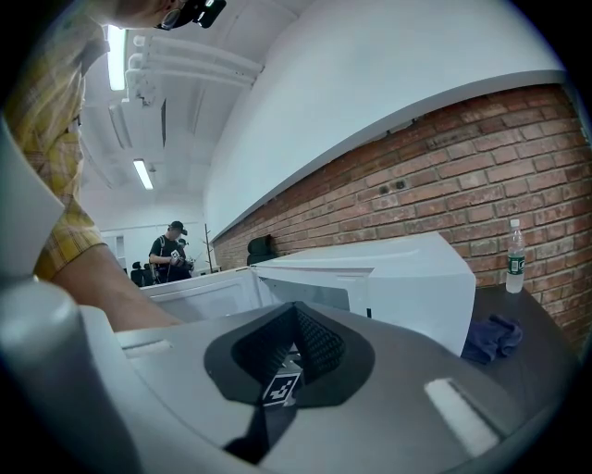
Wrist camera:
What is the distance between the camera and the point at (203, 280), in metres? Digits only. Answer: 0.313
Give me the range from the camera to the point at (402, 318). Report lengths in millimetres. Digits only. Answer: 107
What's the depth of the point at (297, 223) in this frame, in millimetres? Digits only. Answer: 980
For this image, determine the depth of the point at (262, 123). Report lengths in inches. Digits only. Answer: 38.1
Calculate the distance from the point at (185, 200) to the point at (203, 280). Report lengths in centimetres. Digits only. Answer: 488.8
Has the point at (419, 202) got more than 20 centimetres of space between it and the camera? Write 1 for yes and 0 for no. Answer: 1
